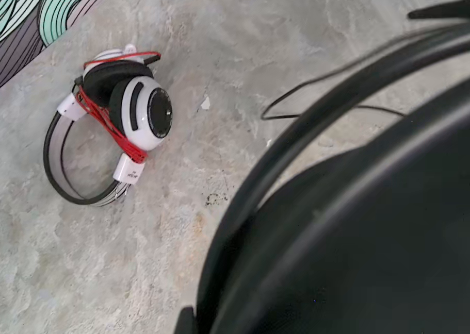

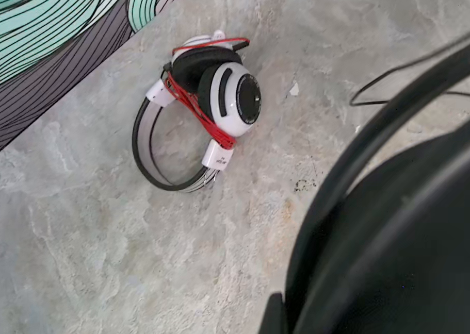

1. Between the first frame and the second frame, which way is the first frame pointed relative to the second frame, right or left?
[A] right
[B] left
[A]
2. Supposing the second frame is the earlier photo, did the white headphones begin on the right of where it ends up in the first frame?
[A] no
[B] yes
[B]
